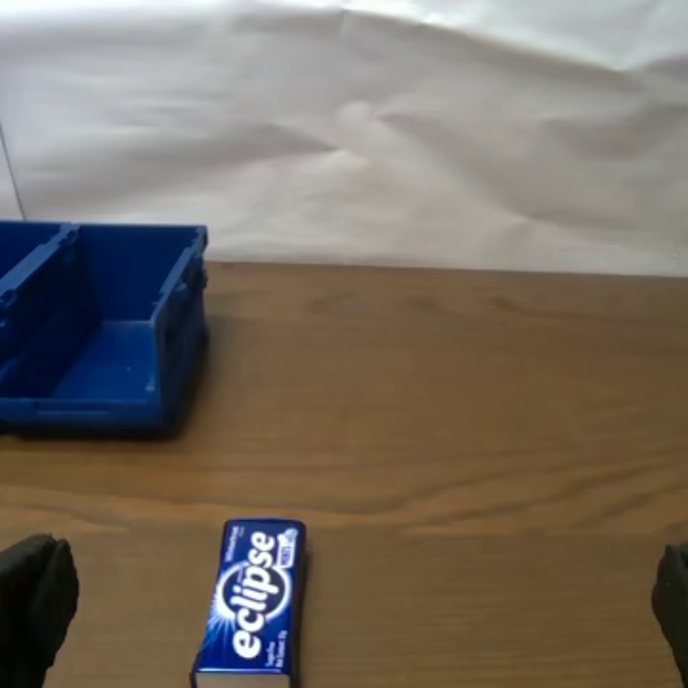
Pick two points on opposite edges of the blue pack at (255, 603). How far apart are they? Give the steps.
Actual span ≈ 3.6 cm
Opposite edges: (213, 600), (301, 608)
Apparent span = √((301 − 213)² + (608 − 600)²) = 88 px
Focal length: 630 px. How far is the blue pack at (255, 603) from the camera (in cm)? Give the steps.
Distance = focal length × actual span / apparent span = 630 × 3.6 / 88 = 25.8 cm
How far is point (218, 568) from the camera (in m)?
0.295
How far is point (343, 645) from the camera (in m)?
0.266
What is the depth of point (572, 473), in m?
0.372
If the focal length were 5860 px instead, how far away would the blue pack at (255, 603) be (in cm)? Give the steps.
Distance = focal length × actual span / apparent span = 5860 × 3.6 / 88 = 239.7 cm
